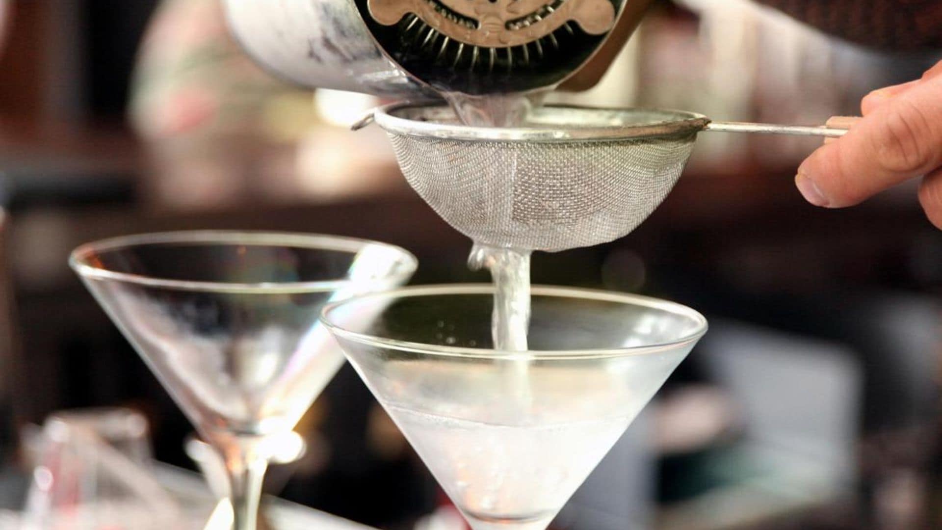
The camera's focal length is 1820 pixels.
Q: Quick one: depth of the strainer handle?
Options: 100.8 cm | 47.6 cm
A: 47.6 cm
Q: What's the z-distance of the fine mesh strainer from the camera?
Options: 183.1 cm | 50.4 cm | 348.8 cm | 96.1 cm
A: 50.4 cm
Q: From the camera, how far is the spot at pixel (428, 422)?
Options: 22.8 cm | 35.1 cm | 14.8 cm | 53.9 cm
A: 53.9 cm
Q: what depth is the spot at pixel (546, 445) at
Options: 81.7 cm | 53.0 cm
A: 53.0 cm
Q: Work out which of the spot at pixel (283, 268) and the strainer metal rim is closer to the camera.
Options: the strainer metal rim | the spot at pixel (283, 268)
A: the strainer metal rim
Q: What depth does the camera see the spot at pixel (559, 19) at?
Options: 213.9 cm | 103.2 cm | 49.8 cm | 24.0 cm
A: 49.8 cm
